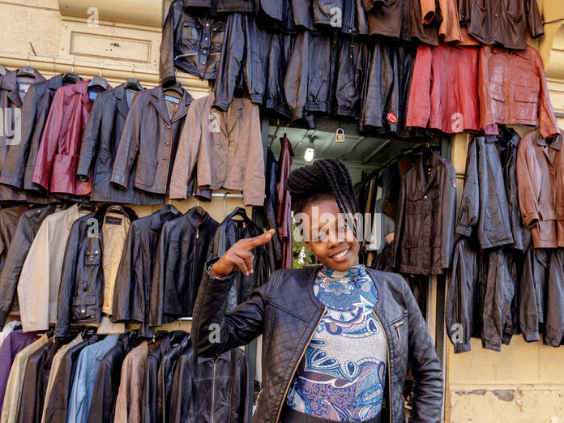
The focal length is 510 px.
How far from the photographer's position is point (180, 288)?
14.1 ft

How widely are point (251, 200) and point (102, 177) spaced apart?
122 cm

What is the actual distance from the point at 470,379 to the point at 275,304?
11.9 feet

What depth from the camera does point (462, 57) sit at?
5012 millimetres

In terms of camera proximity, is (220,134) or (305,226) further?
(220,134)

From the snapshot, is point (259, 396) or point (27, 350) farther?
point (27, 350)

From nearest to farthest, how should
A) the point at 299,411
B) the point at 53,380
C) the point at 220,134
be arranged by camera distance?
1. the point at 299,411
2. the point at 53,380
3. the point at 220,134

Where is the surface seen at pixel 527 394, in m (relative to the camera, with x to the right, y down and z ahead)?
(2.49, 1.85, 4.73)

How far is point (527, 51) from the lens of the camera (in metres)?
5.10

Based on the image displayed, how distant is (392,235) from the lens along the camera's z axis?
17.0ft

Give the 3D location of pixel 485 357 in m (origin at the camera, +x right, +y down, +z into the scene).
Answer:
(2.07, 1.48, 4.81)

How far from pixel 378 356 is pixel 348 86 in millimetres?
3498

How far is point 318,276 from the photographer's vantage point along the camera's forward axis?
2.01 m

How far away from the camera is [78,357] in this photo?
4.02 meters

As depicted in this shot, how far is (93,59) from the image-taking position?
4.92m

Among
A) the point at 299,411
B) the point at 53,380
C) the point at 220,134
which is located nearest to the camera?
the point at 299,411

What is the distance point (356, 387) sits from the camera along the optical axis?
1778 millimetres

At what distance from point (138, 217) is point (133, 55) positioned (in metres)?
1.48

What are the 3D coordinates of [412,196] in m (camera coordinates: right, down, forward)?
(1.32, -0.14, 5.01)

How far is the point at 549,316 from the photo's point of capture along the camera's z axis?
4574 mm

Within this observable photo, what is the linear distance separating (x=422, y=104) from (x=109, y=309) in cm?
333

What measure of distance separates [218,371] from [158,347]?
21.8 inches

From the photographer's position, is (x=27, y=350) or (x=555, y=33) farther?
(x=555, y=33)
